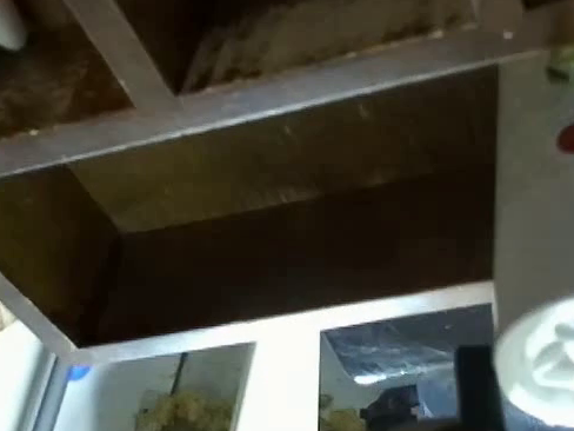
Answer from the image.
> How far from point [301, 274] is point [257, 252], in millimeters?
19 mm
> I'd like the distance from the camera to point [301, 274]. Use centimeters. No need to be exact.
23 cm
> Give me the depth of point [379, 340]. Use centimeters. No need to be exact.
29 cm
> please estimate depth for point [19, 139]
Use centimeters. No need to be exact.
20 cm
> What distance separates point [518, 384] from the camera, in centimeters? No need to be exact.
15 cm
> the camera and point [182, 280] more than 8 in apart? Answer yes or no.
Yes
